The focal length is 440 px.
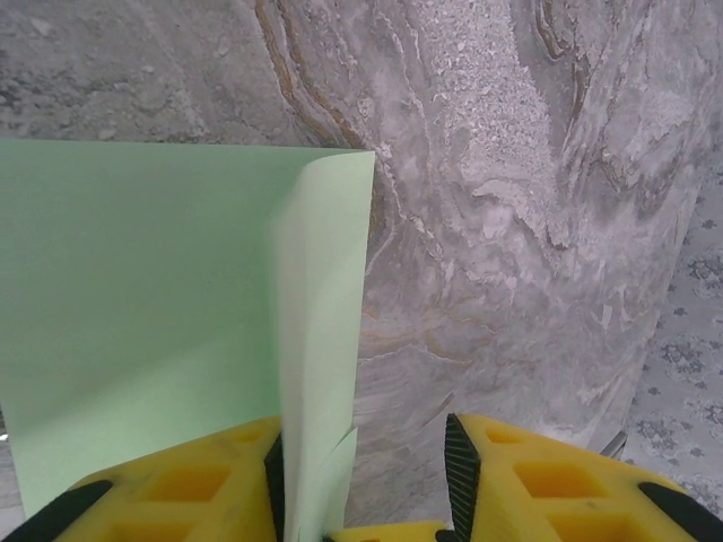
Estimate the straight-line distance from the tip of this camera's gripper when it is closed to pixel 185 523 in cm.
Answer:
4.4

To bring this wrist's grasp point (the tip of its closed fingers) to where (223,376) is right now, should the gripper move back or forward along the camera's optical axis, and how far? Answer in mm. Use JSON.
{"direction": "forward", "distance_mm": 26}

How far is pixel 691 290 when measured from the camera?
0.55 m

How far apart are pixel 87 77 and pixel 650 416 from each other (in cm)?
71.3

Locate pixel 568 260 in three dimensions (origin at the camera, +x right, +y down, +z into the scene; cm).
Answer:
(12.7, -0.7, 27.7)

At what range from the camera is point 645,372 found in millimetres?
594

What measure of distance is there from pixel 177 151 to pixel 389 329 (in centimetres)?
9.9

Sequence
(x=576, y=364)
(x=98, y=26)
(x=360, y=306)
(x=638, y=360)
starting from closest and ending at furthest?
(x=98, y=26)
(x=360, y=306)
(x=576, y=364)
(x=638, y=360)

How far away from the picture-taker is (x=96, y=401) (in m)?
0.10

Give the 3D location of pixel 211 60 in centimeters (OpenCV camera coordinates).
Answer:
(-3.4, -4.6, 9.6)

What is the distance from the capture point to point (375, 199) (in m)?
0.14

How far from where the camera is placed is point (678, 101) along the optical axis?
35.0 cm

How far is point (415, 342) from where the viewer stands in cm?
18.2

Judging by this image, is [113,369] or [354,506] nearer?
[113,369]

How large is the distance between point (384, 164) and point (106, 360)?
0.309 ft

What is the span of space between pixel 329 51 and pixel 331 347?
8.8 centimetres

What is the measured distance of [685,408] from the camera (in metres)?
0.57

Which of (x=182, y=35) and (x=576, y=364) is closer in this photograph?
(x=182, y=35)

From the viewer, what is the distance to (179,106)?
9.4cm

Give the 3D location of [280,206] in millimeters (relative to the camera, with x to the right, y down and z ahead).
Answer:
(-23, -17, 117)

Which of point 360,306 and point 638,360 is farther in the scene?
point 638,360

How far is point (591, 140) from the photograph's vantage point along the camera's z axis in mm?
251

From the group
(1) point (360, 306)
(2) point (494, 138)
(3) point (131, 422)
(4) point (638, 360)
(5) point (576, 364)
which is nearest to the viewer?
(3) point (131, 422)

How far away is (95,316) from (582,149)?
247mm

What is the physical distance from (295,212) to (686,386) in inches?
25.14

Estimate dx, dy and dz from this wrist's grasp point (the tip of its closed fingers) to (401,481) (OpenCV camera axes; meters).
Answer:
(0.015, 0.064, 0.114)

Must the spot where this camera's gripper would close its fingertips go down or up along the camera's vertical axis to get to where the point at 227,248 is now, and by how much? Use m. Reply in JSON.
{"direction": "up", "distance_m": 0.041}
